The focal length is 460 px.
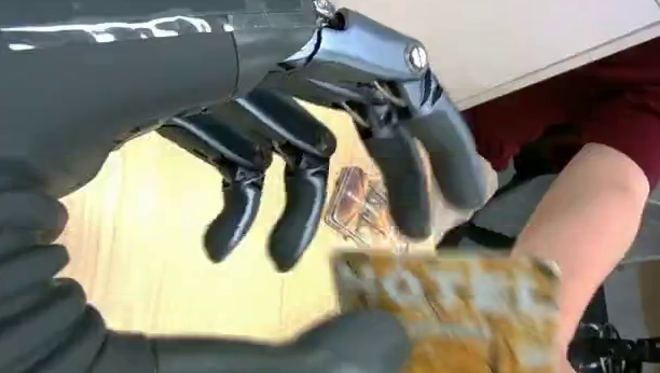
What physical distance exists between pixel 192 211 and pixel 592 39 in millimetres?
304

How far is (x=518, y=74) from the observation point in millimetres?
382

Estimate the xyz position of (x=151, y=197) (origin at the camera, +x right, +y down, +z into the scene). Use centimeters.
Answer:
(-10.1, 0.7, 28.0)

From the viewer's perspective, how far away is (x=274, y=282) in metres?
0.320

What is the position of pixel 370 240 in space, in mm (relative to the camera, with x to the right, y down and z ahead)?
(35, 46, 386)

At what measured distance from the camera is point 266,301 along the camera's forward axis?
314 millimetres

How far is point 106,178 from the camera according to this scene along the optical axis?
10.49 inches

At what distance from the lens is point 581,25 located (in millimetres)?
308

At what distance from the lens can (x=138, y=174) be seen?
10.96 inches

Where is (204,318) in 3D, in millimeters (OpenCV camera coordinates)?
(-74, 79, 284)

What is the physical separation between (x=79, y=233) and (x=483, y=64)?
0.310 metres

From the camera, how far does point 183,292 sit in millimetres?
281

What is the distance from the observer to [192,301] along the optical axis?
0.282 meters

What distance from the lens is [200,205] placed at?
29.8 centimetres
